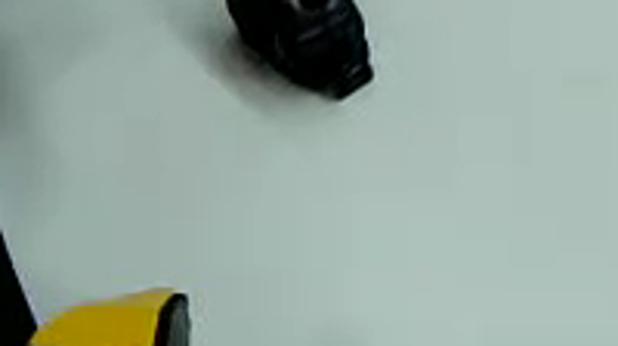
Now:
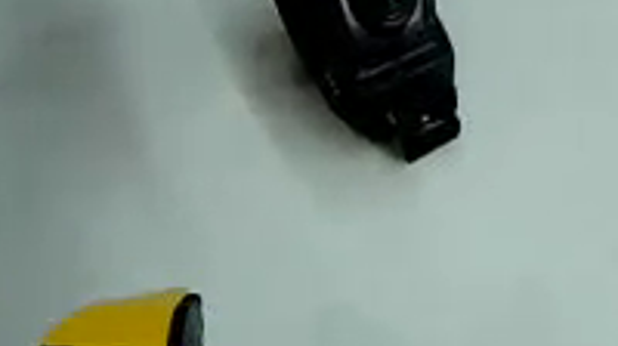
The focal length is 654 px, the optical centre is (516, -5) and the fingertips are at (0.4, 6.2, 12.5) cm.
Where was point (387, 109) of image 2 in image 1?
[321, 61]
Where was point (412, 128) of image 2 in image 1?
[340, 75]
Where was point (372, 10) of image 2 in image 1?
out of view
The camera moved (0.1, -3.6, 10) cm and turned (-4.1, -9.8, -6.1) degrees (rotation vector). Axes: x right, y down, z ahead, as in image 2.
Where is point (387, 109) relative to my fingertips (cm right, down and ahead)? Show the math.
Match in image 1: (321, 61)
Lens distortion: small
Without the rotation = (321, 61) rotated by (4.1, 9.8, 6.1) degrees = (435, -2)
Disparity in y = -2 - 109 = -111 px
Pixels from centre = -2 - (-5) = 3 px
Depth = (focal length * move down - pixels from centre * move ahead) / disparity = (654 * (-3.6) - 3 * 10) / (-111) = (-2354.4 - 30) / (-111) = -2384.4 / (-111) = 21.5 cm
Right of the camera = (x - centre x) * depth / focal length = (387 - 516) * 21.5 / 654 = -4.2 cm
Down from the camera = (y - centre y) * depth / focal length = (109 - (-5)) * 21.5 / 654 = 3.7 cm
Offset = (right, down, depth) - fingertips = (-4.2, 3.7, 21.5) - (0.4, 6.2, 12.5) = (-4.6, -2.5, 9.0) cm
Between the fingers? no
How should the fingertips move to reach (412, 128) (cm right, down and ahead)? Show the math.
Match in image 1: (340, 75)
Lens distortion: small
Without the rotation = (340, 75) rotated by (4.1, 9.8, 6.1) degrees = (451, 13)
Disparity in y = 13 - 128 = -115 px
Pixels from centre = 13 - (-5) = 18 px
Depth = (focal length * move down - pixels from centre * move ahead) / disparity = (654 * (-3.6) - 18 * 10) / (-115) = (-2354.4 - 180) / (-115) = -2534.4 / (-115) = 22.0 cm
Right of the camera ~ -3.6 cm
Down from the camera ~ 4.6 cm
Offset = (right, down, depth) - fingertips = (-3.6, 4.6, 22.0) - (0.4, 6.2, 12.5) = (-4.0, -1.6, 9.5) cm
Between the fingers? no
